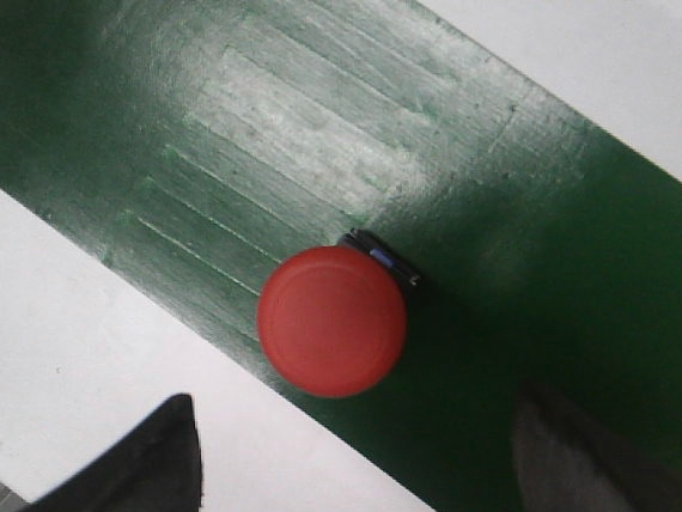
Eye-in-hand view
the red button located at (332, 305) position wrt fingertips (centimetres)	left: 0.8, up: 1.2, forward: 3.6
